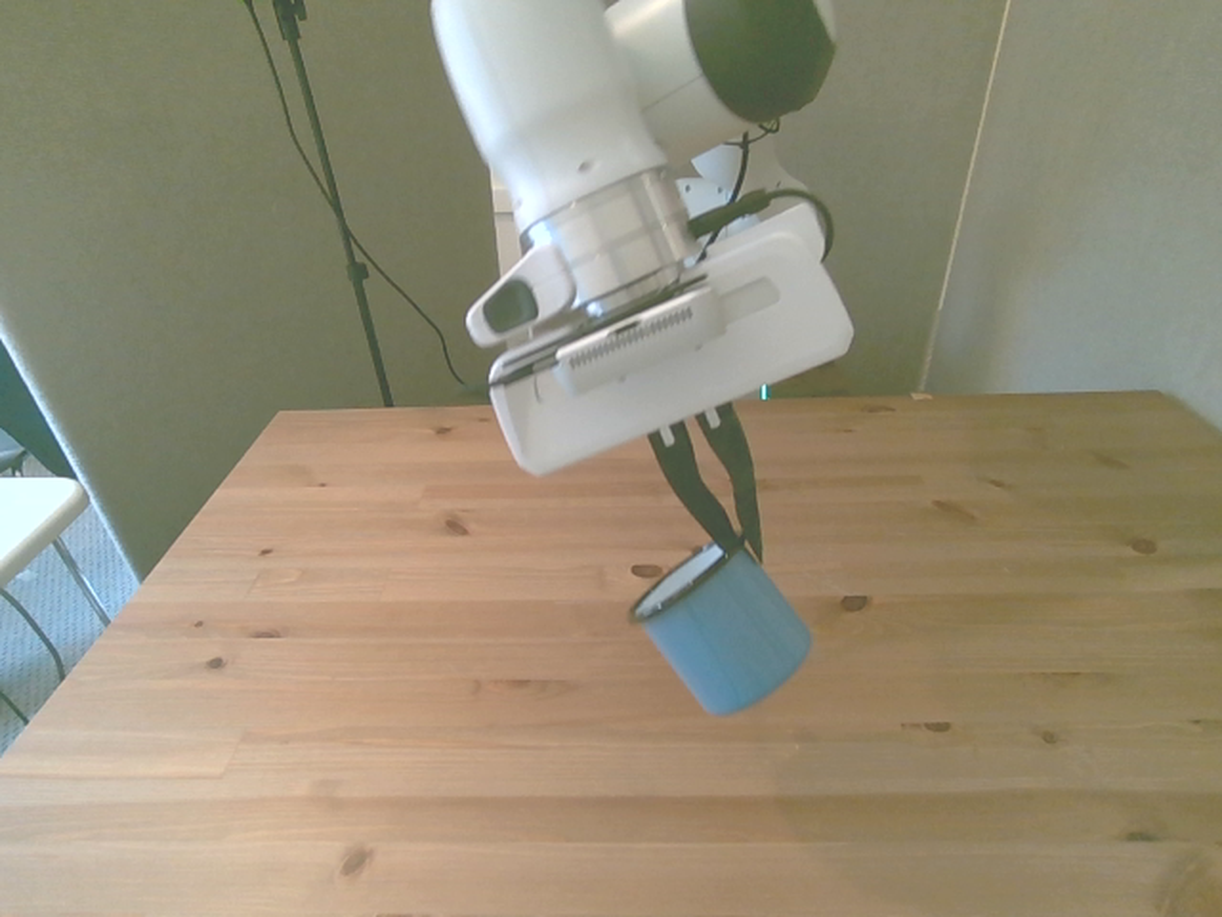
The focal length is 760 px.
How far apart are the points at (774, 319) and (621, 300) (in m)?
0.080
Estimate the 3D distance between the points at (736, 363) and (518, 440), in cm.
12.9
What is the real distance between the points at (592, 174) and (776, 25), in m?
0.121
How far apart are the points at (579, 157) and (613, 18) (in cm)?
11.4
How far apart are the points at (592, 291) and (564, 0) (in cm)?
13.1
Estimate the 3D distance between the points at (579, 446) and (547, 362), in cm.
5.1
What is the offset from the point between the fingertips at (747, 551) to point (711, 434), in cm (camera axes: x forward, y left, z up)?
-3.0, 2.6, 6.9
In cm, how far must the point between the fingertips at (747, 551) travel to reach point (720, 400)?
9.7
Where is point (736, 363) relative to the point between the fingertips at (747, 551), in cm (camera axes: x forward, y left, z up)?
-5.1, 1.5, 10.5
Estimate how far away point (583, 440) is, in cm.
42.5
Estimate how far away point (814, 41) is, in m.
0.387
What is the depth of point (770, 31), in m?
0.375
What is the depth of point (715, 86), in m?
0.397
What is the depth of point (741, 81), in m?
0.391
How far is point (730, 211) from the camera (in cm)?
39.1
